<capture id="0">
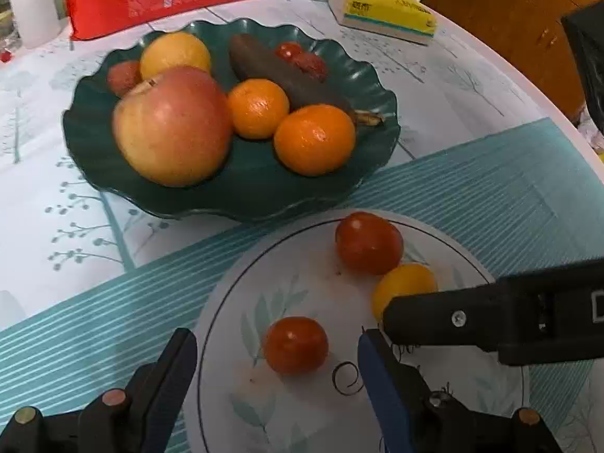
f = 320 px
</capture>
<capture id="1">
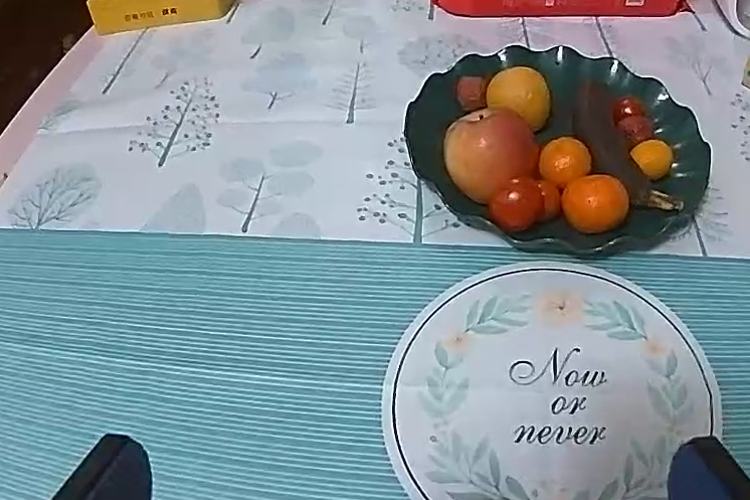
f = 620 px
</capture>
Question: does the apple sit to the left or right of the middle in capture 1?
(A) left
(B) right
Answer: (B)

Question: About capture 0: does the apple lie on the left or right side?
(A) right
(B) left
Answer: (B)

